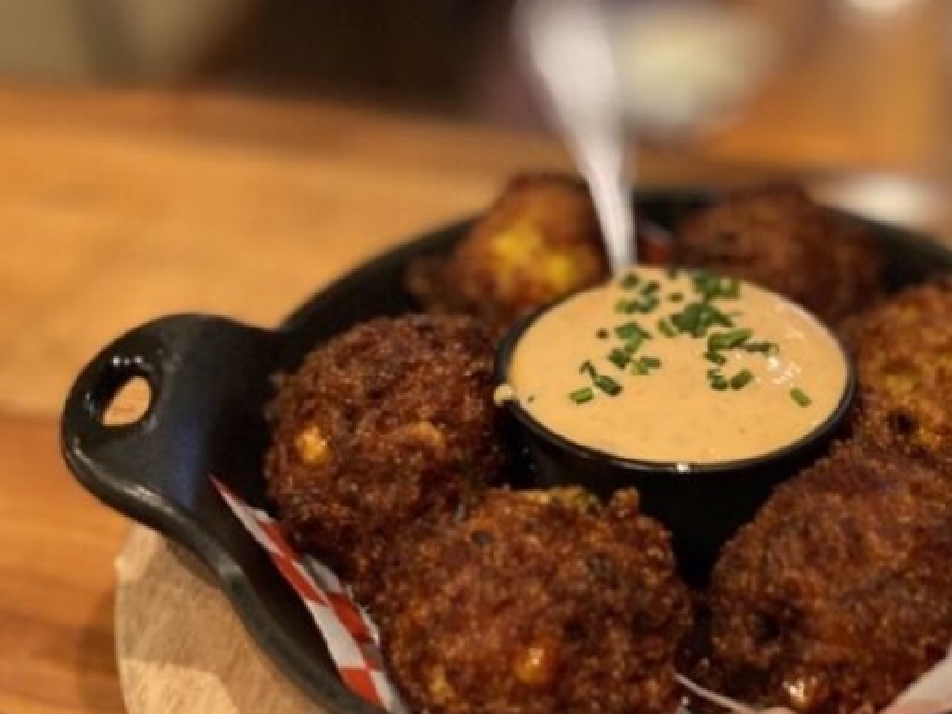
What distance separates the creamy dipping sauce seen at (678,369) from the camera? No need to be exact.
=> 16 inches
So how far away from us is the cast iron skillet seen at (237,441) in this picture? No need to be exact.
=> 16 inches
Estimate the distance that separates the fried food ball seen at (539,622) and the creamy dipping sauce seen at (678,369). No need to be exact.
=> 3 inches
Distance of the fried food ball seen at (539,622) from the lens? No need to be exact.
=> 14 inches
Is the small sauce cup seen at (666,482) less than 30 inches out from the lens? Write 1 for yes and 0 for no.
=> 1
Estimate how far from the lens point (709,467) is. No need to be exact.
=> 15 inches
